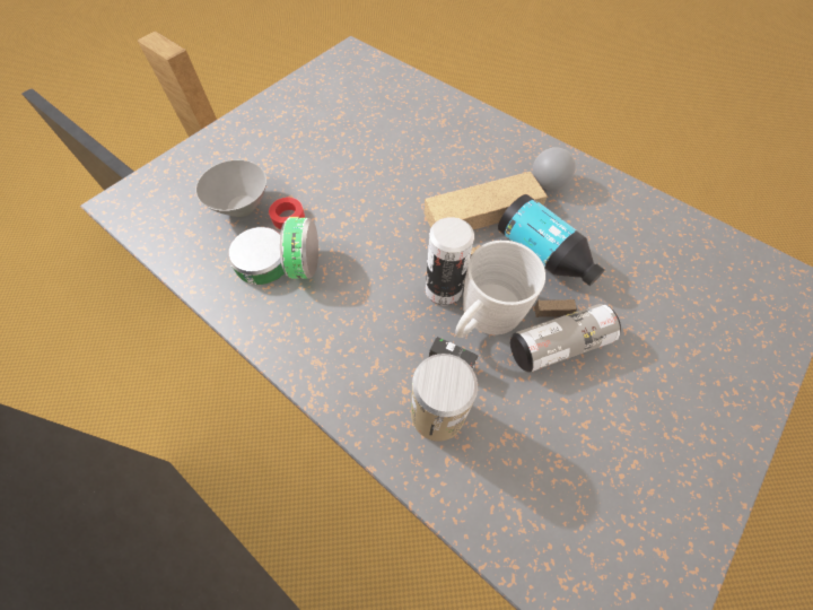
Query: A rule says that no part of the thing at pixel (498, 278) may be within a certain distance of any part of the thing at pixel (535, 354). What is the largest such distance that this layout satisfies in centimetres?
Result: About 1.1 cm.
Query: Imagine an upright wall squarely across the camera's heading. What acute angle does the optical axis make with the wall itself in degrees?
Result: About 29°.
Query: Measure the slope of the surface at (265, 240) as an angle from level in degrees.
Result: About 0°.
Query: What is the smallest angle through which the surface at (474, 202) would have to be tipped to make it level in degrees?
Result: About 0°.
